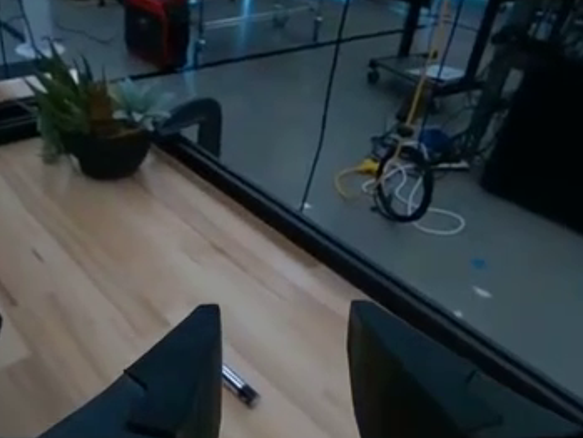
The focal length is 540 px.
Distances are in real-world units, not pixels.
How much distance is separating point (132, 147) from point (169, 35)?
2802mm

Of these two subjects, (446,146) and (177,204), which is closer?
(177,204)

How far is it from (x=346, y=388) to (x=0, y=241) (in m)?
0.312

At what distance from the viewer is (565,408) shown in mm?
381

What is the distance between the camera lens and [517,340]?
166.7 cm

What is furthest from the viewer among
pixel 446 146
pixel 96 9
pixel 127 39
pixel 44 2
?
pixel 96 9

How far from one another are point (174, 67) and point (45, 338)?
304.7 centimetres

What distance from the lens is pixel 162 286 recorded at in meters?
0.433

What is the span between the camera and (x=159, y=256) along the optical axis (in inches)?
18.24

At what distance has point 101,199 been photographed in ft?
1.705

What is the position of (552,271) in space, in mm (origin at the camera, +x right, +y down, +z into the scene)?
(888, 183, 1996)

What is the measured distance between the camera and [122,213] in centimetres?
50.9

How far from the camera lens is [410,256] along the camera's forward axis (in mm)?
1938

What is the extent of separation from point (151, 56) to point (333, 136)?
127.7 centimetres

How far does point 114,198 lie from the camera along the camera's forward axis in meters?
0.526

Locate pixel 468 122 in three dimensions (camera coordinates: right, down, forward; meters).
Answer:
(0.860, -0.473, 2.831)

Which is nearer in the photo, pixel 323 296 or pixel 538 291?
pixel 323 296

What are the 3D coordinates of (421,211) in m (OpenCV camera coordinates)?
(0.460, -0.026, 2.043)

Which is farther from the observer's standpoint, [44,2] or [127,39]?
[127,39]

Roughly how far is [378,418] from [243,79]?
327.7 cm

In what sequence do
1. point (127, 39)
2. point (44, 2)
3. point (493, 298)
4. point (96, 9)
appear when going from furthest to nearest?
point (96, 9), point (127, 39), point (44, 2), point (493, 298)

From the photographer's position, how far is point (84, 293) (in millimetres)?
410

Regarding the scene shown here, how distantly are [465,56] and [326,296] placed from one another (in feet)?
10.499
